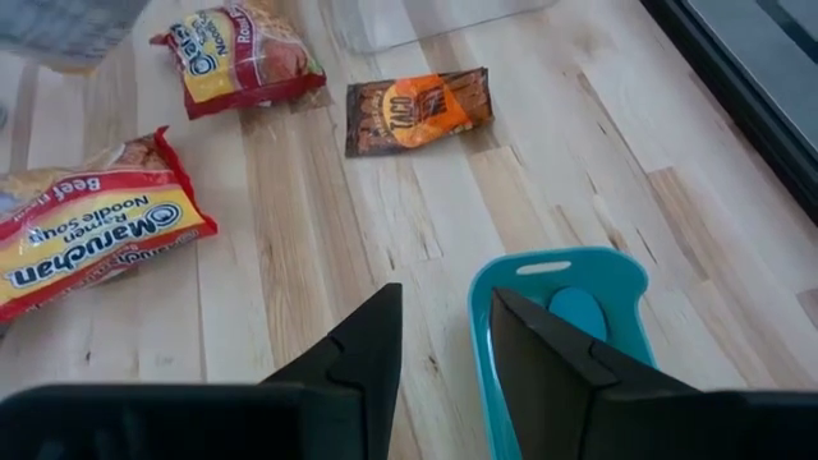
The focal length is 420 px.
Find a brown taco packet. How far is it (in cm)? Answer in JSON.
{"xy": [418, 110], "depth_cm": 34.8}
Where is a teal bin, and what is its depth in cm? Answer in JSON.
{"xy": [619, 279], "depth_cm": 24.7}
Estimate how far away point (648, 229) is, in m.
0.309
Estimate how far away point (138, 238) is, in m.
0.271
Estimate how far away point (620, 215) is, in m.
0.314
